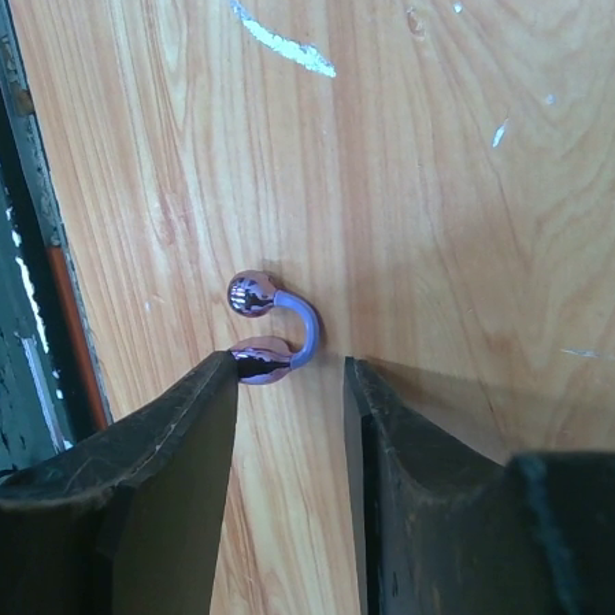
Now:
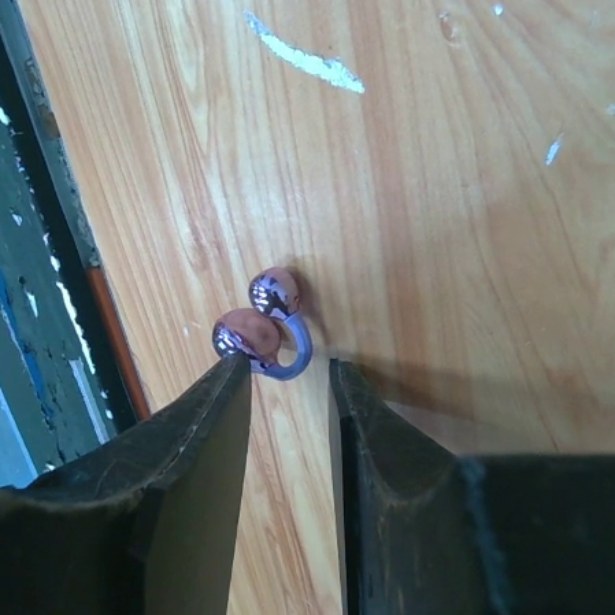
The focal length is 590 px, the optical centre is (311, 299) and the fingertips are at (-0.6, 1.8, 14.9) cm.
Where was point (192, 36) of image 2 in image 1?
[177, 17]
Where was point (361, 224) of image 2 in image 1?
[325, 199]
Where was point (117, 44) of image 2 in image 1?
[101, 21]
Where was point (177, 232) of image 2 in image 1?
[146, 206]
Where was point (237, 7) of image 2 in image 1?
out of view
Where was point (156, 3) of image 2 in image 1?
out of view
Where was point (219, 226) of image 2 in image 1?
[189, 201]
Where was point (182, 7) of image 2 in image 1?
out of view
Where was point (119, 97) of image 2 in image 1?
[99, 74]
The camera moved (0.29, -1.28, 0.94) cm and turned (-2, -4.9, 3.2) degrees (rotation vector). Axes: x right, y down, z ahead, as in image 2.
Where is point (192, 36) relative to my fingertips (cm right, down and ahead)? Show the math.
In image 1: (177, 17)
Lens distortion: small
Corrected for the turn = (177, 17) rotated by (2, 4.9, -3.2) degrees = (211, 3)
Disparity in y = 3 − 36 = -33 px
Pixels from centre = 3 − 299 = -296 px
Depth = (focal length × move down − pixels from centre × move ahead) ÷ disparity = (590 × (-1.28) − (-296) × 0.94) ÷ (-33) = (-755.2 − (-278.24)) ÷ (-33) = -476.96 ÷ (-33) = 14.5 cm
Right of the camera = (x − centre x) × depth ÷ focal length = (192 − 311) × 14.5 ÷ 590 = -2.9 cm
Down from the camera = (y − centre y) × depth ÷ focal length = (36 − 299) × 14.5 ÷ 590 = -6.5 cm
Offset = (right, down, depth) − fingertips = (-2.9, -6.5, 14.5) − (-0.6, 1.8, 14.9) = (-2.3, -8.3, -0.4) cm
Would the fingertips close on that exact spot? no
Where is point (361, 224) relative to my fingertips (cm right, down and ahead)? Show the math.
In image 1: (325, 199)
Lens distortion: small
Corrected for the turn = (325, 199) rotated by (2, 4.9, -3.2) degrees = (370, 175)
Disparity in y = 175 − 224 = -49 px
Pixels from centre = 175 − 299 = -124 px
Depth = (focal length × move down − pixels from centre × move ahead) ÷ disparity = (590 × (-1.28) − (-124) × 0.94) ÷ (-49) = (-755.2 − (-116.56)) ÷ (-49) = -638.64 ÷ (-49) = 13.0 cm
Right of the camera = (x − centre x) × depth ÷ focal length = (361 − 311) × 13.0 ÷ 590 = 1.1 cm
Down from the camera = (y − centre y) × depth ÷ focal length = (224 − 299) × 13.0 ÷ 590 = -1.7 cm
Offset = (right, down, depth) − fingertips = (1.1, -1.7, 13.0) − (-0.6, 1.8, 14.9) = (1.7, -3.5, -1.9) cm
Would the fingertips close on that exact spot? no
